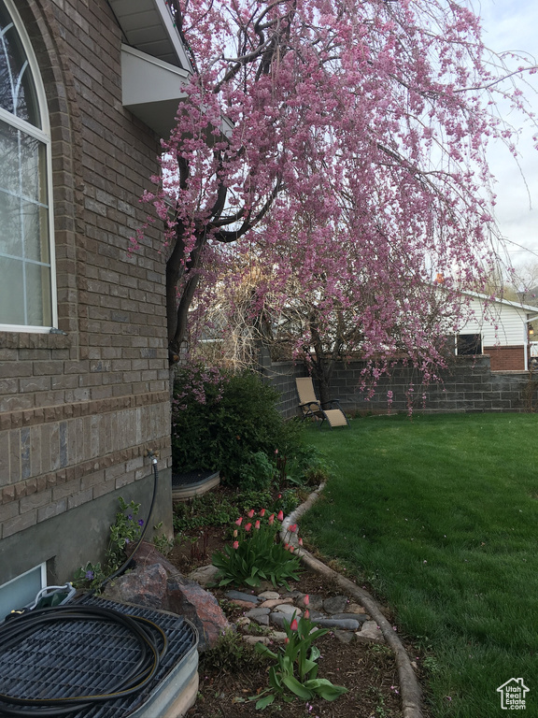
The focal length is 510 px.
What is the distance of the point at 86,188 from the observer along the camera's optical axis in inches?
127

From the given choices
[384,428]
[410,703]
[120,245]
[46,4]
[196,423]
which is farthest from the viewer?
[384,428]

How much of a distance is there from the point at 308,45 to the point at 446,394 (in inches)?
389

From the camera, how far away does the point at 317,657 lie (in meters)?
2.57

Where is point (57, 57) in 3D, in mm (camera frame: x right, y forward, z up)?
(-1223, 2977, 1742)

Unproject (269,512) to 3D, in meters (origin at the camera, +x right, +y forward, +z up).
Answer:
(0.00, 4.60, -1.37)

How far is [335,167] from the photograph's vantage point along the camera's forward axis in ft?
11.2

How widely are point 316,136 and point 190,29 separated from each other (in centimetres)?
234

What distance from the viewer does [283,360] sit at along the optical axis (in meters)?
11.1

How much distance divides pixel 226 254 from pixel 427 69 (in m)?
2.77

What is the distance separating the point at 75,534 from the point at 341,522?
248 cm

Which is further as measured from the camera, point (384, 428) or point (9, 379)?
point (384, 428)

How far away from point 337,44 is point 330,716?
4.12 meters

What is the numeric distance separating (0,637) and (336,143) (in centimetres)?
323

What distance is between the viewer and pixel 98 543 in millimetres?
3236

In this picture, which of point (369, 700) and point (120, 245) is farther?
point (120, 245)

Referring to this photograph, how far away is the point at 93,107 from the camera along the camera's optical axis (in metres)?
3.33

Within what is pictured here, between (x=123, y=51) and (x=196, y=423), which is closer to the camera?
(x=123, y=51)

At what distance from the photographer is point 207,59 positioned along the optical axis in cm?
440

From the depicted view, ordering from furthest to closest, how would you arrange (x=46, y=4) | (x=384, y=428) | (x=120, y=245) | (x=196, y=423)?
(x=384, y=428), (x=196, y=423), (x=120, y=245), (x=46, y=4)

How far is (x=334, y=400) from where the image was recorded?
11156mm

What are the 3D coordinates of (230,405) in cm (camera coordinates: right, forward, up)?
(-44, 579, -52)

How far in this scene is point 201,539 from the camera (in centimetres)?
412
